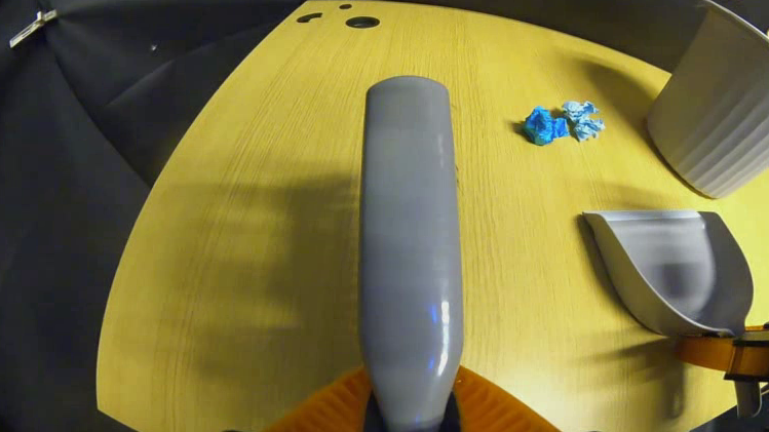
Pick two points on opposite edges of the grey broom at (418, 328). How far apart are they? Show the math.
Physical span ≈ 3.5 cm
Edges: (359, 328), (463, 328)
Span in pixels = 463 - 359 = 104 px
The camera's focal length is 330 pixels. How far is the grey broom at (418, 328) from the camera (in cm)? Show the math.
Distance = focal length * physical span / span in pixels = 330 * 3.5 / 104 = 11.1 cm
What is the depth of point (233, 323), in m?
0.193
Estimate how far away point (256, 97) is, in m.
0.314
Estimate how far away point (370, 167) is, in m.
0.119
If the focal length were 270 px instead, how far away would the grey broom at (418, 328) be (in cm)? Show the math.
Distance = focal length * physical span / span in pixels = 270 * 3.5 / 104 = 9.1 cm
